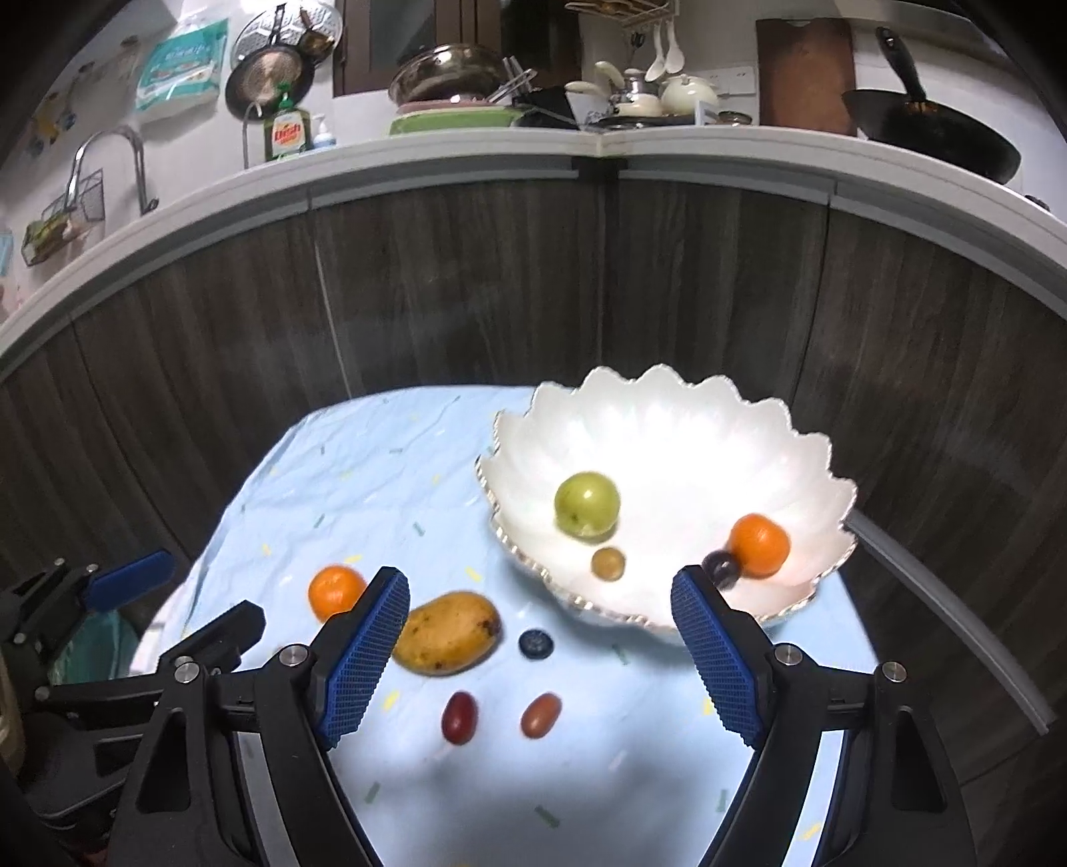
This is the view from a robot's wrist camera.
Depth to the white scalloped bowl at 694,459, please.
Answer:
Maybe 0.368 metres.
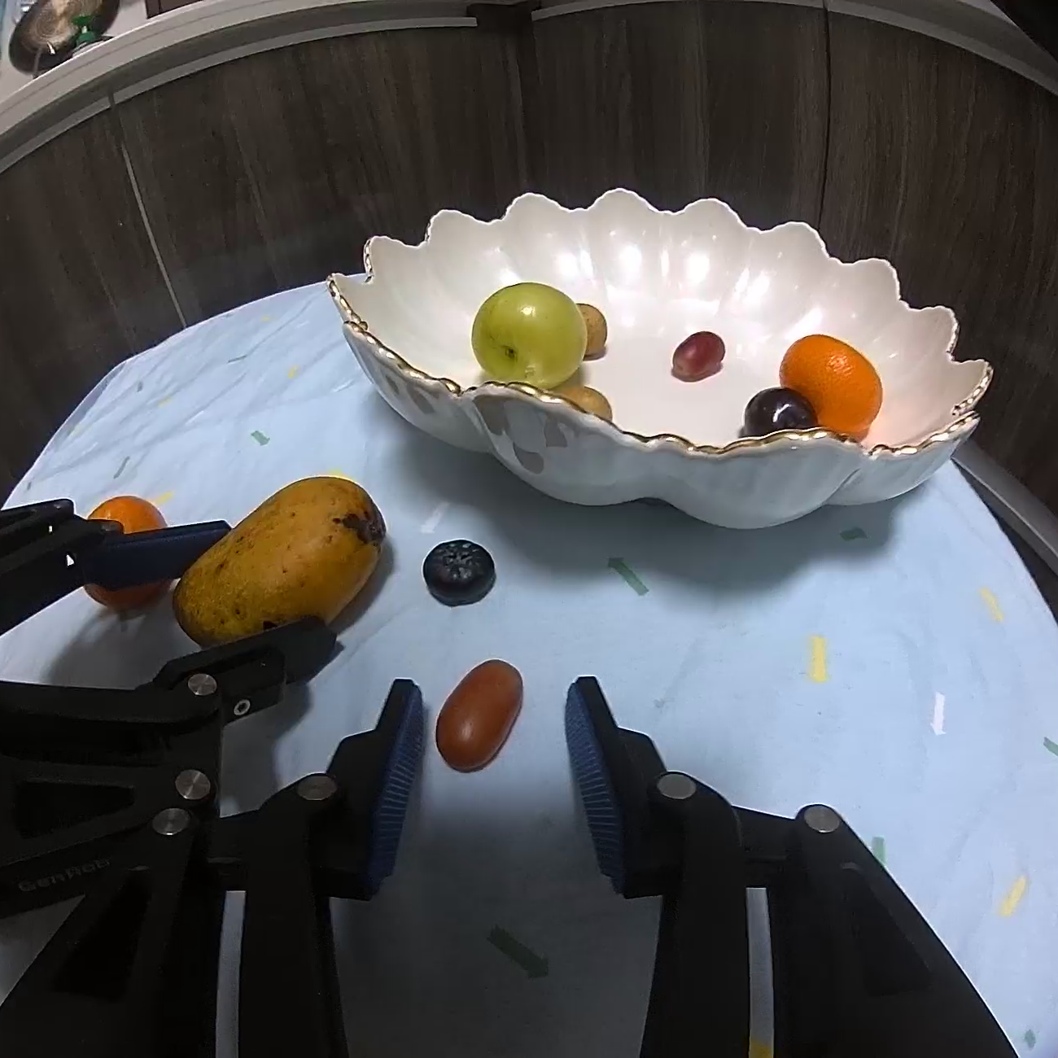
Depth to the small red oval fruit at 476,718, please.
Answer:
Maybe 0.117 metres.
